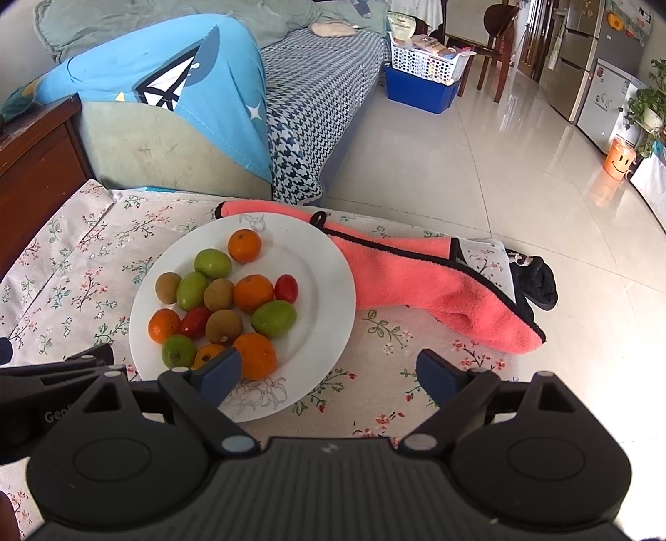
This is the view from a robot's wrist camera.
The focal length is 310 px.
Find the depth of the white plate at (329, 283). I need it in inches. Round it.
10 in
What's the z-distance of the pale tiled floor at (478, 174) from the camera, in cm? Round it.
106 cm
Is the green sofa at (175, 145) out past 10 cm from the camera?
yes
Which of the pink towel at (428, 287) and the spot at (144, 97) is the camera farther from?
the spot at (144, 97)
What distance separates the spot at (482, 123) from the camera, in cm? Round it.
145 cm
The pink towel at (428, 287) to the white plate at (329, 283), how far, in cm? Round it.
8 cm
